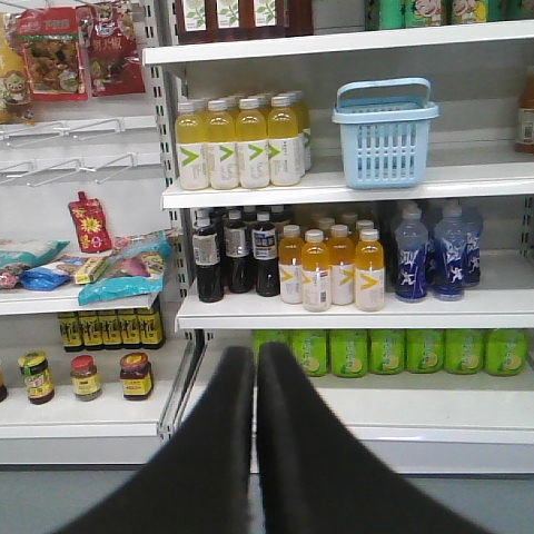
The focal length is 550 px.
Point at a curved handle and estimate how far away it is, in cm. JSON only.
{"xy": [395, 82], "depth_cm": 102.0}
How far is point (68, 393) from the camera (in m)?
1.462
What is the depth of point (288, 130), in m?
1.130
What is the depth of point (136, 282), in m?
1.264
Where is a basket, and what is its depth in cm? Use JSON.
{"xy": [383, 130], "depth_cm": 104.6}
